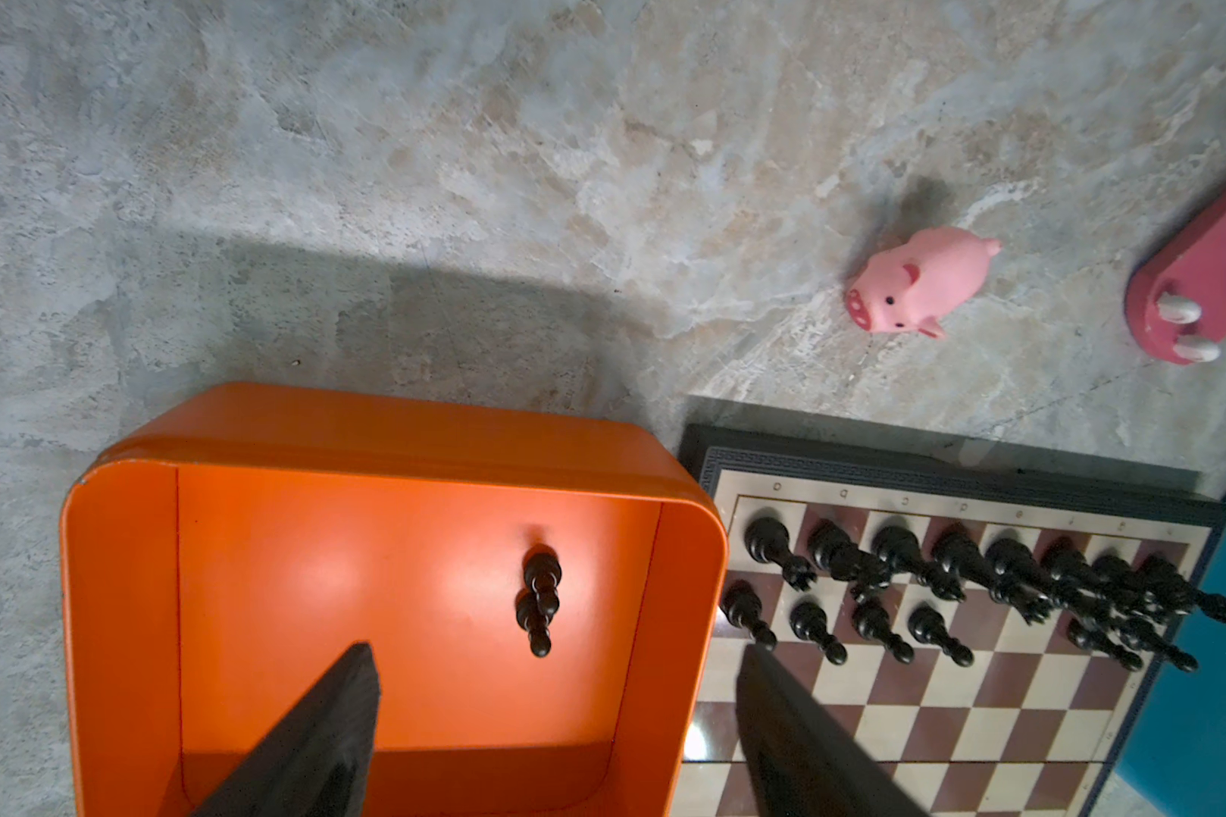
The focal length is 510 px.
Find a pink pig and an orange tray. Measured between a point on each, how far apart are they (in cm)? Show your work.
Pink pig: at (911, 281), depth ~ 18.5 cm
Orange tray: at (290, 524), depth ~ 19.2 cm
Gap in the image plane ~ 24.4 cm
Depth gap = 19.2 - 18.5 = 0.7 cm
Straight-line distance = sqrt(gap in the image plane**2 + depth gap**2) = sqrt(24.4**2 + 0.7**2) = 24.4 cm
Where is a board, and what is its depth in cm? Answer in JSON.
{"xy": [1002, 736], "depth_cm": 26.5}
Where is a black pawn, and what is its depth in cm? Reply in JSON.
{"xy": [805, 619], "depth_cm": 22.0}
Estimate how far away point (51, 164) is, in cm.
15.8
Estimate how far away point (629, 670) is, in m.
0.231
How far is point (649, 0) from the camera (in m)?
0.174
